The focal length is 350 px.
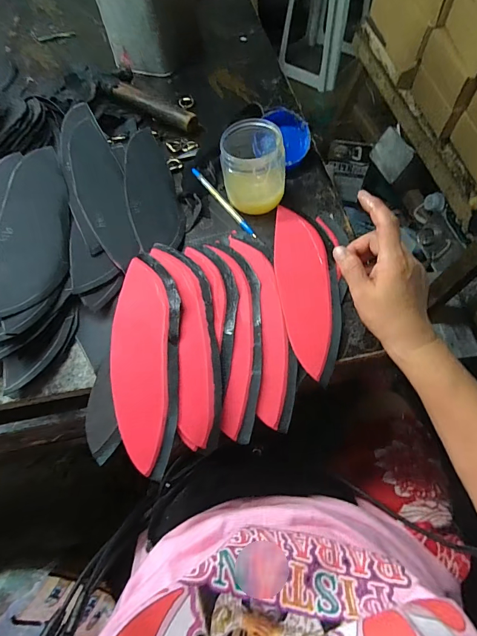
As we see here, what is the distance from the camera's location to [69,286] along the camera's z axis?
362 mm

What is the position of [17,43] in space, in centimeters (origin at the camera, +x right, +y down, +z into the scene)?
(-42.8, -53.2, 67.4)

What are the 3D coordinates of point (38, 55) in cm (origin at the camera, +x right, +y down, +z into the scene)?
(-37.6, -49.3, 65.2)

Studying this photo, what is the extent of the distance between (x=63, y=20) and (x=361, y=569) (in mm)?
1015

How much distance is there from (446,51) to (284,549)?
3.497ft

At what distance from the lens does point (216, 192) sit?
464mm

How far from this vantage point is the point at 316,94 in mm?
1748

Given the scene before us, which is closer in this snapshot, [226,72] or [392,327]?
[392,327]

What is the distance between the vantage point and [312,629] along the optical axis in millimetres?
255

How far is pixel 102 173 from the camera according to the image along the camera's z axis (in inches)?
17.11

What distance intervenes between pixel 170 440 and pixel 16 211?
11.65 inches

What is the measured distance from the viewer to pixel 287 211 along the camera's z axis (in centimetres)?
42.7

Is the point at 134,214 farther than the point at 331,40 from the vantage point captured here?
No

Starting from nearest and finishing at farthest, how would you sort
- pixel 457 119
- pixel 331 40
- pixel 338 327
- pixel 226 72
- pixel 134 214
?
pixel 338 327 < pixel 134 214 < pixel 226 72 < pixel 457 119 < pixel 331 40

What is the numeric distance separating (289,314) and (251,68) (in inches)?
18.54

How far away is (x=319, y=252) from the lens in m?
0.398

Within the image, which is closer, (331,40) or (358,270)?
(358,270)

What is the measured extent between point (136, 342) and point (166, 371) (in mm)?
43

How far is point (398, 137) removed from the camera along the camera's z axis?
1.057 meters

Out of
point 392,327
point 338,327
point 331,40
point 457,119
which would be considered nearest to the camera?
point 392,327

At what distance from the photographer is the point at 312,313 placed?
14.41 inches

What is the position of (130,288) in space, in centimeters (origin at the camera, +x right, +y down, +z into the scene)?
(-11.4, -3.1, 36.5)

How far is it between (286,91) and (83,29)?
0.445 metres
